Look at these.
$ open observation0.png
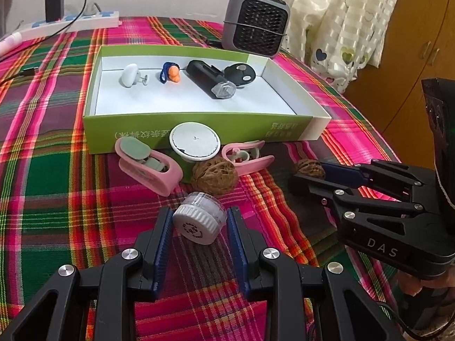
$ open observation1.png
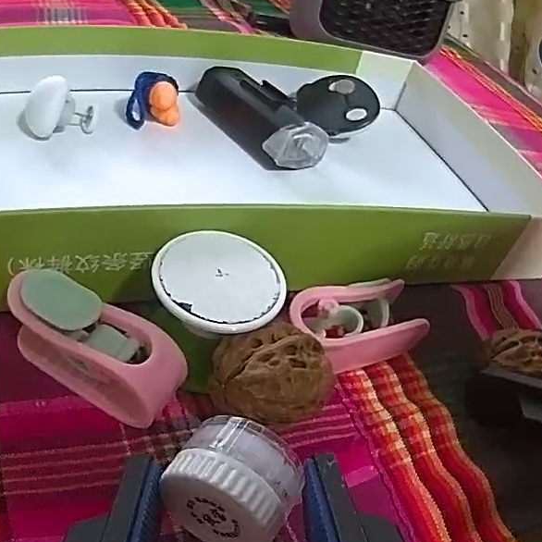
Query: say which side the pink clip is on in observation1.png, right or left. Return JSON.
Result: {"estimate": "left"}
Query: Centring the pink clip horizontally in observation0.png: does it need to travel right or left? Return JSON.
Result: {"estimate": "right"}
